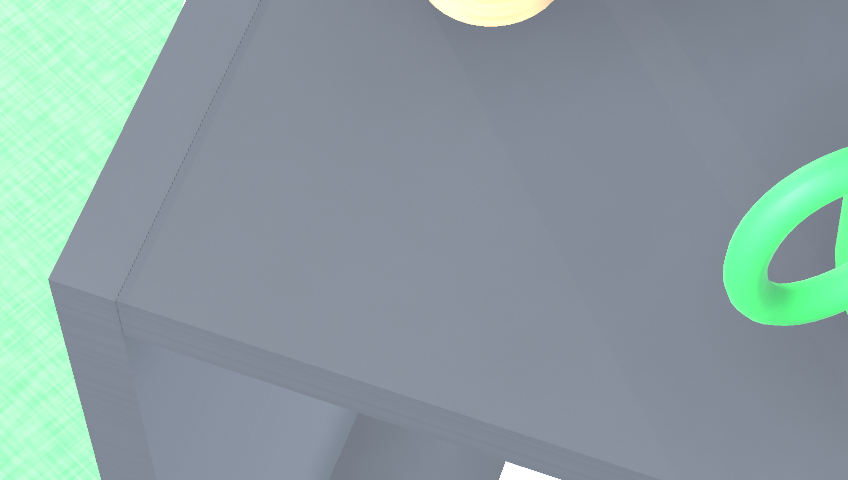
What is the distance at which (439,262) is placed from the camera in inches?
31.97

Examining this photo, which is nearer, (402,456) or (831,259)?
(831,259)

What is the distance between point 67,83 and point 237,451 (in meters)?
0.273

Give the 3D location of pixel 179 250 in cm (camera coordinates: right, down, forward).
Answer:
(-6.0, 0.3, 81.6)

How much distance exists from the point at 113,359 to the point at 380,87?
0.096m

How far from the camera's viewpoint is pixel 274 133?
0.831m

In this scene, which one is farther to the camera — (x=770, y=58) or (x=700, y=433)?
(x=770, y=58)

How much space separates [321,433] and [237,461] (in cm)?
9.9

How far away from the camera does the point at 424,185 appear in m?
0.823

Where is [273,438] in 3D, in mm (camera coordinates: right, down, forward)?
(-46, 60, 1012)

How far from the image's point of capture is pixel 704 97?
83.3 centimetres

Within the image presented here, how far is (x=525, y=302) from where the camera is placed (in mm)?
806

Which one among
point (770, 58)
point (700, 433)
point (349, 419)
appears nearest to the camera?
point (700, 433)

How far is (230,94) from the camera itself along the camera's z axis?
838 millimetres

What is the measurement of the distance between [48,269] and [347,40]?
1.147ft

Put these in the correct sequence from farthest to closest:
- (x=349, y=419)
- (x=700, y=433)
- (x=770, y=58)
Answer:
(x=349, y=419)
(x=770, y=58)
(x=700, y=433)

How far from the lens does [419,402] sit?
79.5 centimetres

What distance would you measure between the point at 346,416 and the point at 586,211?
300 mm

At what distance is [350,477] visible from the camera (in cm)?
110.7

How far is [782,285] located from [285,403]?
10.88 inches

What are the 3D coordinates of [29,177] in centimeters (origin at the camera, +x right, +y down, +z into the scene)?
(-14.0, -2.2, 118.9)

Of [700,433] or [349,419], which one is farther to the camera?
[349,419]

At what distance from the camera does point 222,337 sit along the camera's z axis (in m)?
0.805
